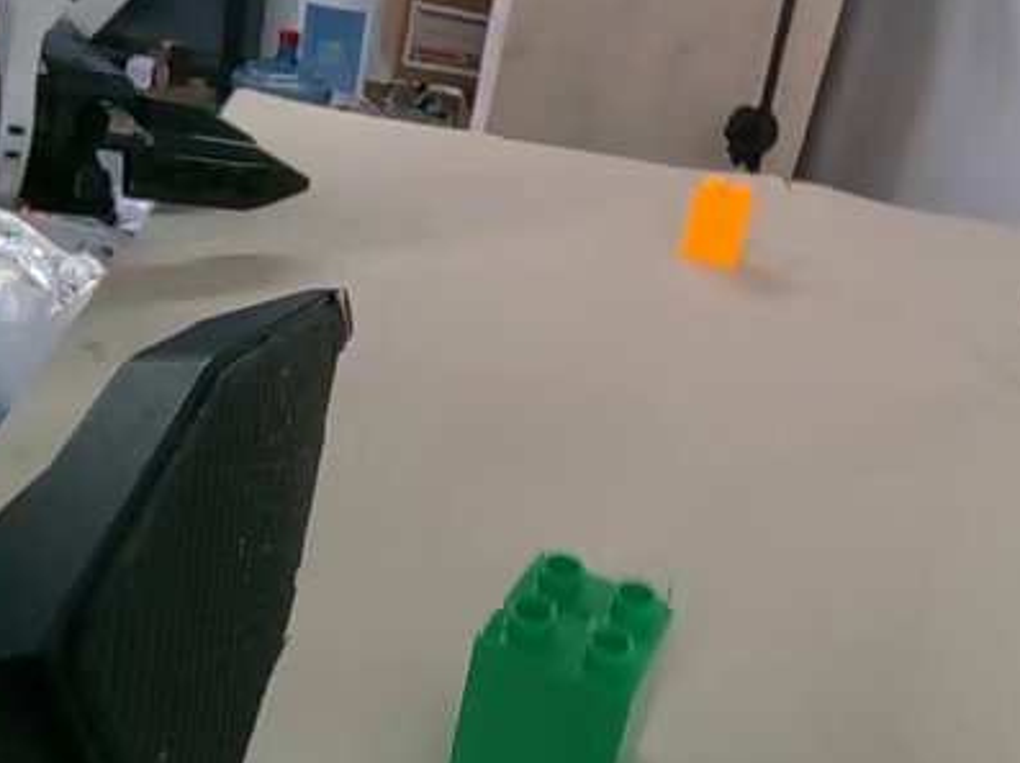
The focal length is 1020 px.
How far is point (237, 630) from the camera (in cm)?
7.6
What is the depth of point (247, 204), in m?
0.440
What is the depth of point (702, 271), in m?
0.542
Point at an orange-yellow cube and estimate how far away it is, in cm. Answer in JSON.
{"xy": [718, 219], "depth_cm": 55.3}
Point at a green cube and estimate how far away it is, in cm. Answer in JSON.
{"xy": [563, 705], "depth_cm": 18.4}
